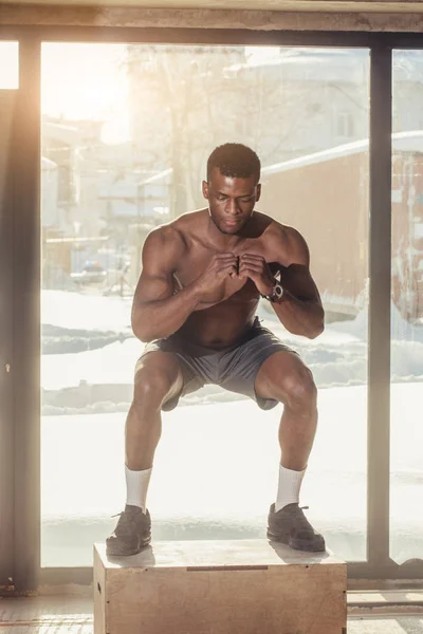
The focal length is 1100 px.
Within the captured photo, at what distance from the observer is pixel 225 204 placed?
3.55 m

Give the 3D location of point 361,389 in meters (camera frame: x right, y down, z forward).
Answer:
(0.60, 0.29, 4.45)

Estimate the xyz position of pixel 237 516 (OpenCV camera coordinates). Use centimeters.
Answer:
(10, 80, 444)

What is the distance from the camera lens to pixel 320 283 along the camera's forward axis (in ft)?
14.6

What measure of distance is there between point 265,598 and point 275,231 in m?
1.25

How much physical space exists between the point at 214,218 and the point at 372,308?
3.51ft

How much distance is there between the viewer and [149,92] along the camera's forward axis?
171 inches

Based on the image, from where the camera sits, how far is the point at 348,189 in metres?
4.45

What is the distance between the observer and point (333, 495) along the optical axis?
176 inches

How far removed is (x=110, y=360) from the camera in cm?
439

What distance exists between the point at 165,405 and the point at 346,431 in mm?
1083

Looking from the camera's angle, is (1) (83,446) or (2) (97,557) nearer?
(2) (97,557)

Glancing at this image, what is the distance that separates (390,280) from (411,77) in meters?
0.82

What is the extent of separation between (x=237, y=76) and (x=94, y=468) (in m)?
1.66

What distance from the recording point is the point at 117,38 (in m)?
4.32

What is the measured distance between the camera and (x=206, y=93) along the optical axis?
4352mm

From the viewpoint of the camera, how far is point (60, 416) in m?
4.36

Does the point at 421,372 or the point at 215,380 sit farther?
the point at 421,372

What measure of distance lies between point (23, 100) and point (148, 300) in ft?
3.86

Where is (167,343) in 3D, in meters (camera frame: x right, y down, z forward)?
(-0.15, 0.09, 3.75)

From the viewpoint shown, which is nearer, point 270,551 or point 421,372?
point 270,551
